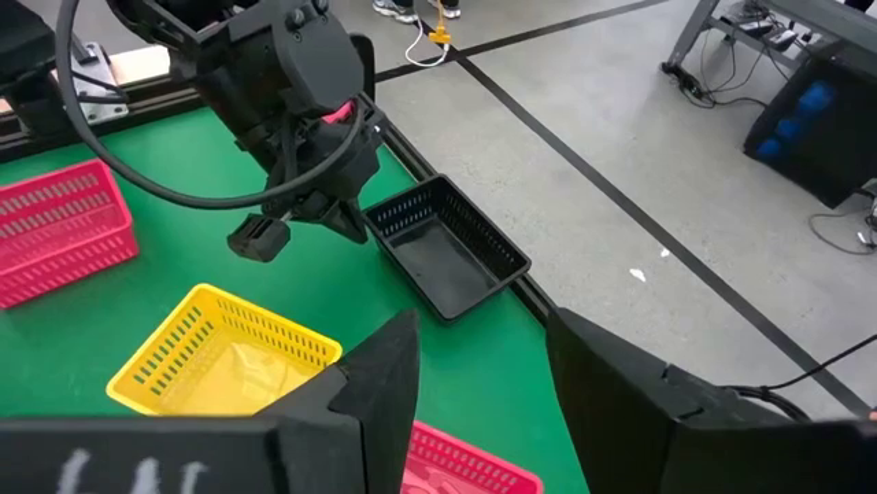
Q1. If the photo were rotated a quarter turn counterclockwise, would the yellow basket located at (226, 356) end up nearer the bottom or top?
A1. bottom

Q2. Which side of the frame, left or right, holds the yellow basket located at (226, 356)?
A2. left

